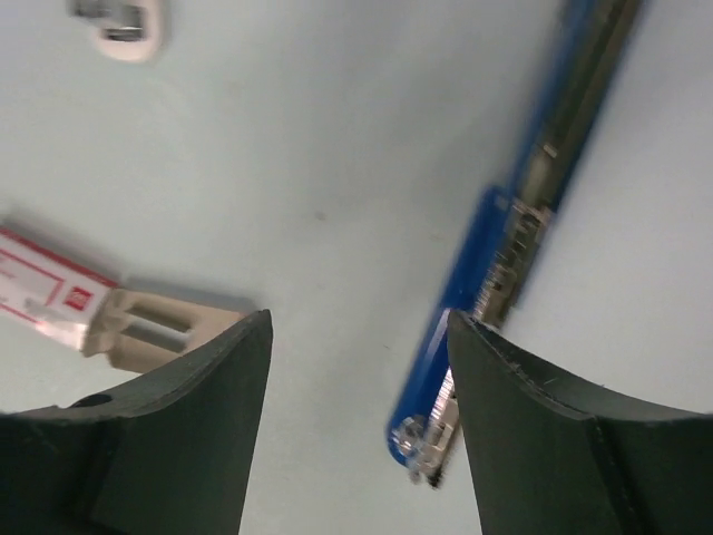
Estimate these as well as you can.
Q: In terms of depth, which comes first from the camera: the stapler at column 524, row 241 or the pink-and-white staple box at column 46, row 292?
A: stapler
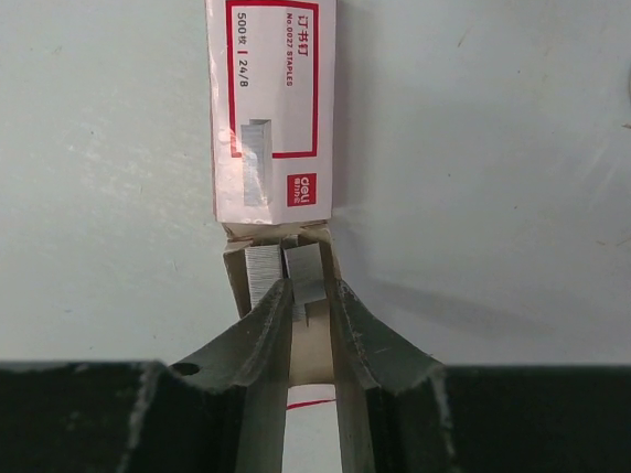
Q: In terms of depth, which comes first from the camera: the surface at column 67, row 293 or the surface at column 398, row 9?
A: surface at column 398, row 9
